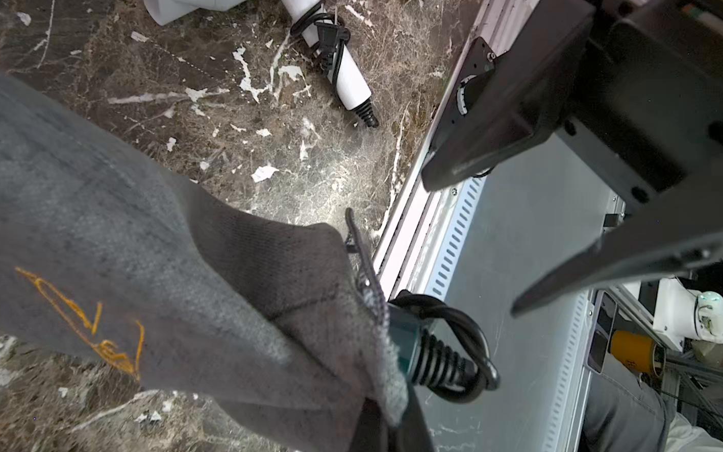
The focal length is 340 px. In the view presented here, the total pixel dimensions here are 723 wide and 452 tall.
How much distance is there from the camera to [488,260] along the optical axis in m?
0.524

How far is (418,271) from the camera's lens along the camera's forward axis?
0.455 meters

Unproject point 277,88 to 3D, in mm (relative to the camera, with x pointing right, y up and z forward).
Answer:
(-86, 135, 358)

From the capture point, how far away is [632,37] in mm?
100

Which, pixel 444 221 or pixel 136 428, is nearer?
pixel 136 428

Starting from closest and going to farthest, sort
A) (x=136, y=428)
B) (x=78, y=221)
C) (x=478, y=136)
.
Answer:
(x=78, y=221) → (x=478, y=136) → (x=136, y=428)

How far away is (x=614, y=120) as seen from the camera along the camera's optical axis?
12.8 cm

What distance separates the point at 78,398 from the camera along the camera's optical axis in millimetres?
289

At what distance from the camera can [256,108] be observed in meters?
0.349

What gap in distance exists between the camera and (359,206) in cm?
41.1

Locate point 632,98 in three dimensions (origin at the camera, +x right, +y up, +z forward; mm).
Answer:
(98, 43, 113)

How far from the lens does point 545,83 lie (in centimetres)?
12.0

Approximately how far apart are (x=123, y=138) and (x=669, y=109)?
356mm

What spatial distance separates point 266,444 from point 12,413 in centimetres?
19.4

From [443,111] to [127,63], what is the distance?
361 millimetres

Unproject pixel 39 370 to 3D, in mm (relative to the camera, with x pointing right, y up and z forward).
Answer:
(-233, -97, 277)

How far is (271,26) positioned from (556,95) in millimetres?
316

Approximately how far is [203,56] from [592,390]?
0.909 meters

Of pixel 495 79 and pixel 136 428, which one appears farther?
pixel 136 428

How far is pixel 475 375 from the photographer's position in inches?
5.41

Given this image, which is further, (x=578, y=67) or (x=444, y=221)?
(x=444, y=221)

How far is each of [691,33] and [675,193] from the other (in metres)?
0.047

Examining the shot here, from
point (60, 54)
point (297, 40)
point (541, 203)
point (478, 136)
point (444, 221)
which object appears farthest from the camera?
point (541, 203)
